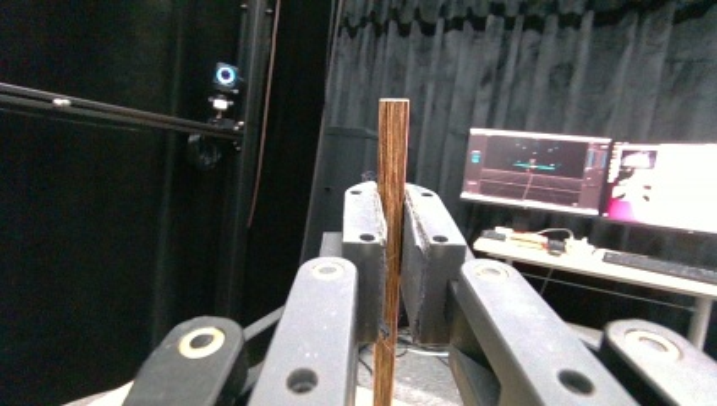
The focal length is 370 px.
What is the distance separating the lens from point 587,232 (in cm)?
176.8

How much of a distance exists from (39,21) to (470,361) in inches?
47.48

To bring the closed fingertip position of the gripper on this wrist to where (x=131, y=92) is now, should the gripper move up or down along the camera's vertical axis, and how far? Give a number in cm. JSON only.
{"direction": "up", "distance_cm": 33.4}

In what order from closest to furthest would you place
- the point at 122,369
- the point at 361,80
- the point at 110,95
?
the point at 110,95 → the point at 122,369 → the point at 361,80

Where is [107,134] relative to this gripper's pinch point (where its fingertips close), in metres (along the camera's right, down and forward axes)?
(-0.717, -0.201, 0.922)

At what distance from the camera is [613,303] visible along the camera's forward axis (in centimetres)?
172.7

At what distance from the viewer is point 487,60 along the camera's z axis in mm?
1970

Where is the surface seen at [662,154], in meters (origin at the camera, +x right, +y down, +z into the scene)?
(1.243, -0.197, 1.486)

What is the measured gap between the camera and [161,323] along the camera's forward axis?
131.4cm

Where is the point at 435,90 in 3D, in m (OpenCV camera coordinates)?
(0.447, -0.644, 2.099)

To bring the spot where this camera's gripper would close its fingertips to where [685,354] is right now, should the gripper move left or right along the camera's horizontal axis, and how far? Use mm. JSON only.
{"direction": "right", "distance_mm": 37}

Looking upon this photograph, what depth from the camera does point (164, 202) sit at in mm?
1247

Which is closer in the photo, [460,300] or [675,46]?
[460,300]

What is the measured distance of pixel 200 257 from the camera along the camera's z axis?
1433mm

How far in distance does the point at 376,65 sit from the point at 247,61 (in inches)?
40.21

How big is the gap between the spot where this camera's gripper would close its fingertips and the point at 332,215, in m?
1.530

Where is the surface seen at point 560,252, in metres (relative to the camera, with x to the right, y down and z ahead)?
(0.800, 0.196, 1.440)

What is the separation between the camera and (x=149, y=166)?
46.14 inches

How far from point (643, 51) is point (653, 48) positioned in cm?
3.8

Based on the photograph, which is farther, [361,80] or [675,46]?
[361,80]

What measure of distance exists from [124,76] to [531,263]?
1.482 meters

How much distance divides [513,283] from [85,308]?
1320 millimetres

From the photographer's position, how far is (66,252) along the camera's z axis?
0.994 m

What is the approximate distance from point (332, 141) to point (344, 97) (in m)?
0.800

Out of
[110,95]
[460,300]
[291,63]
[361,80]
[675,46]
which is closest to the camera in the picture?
[460,300]

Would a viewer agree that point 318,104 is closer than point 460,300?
No

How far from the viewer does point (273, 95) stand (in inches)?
58.26
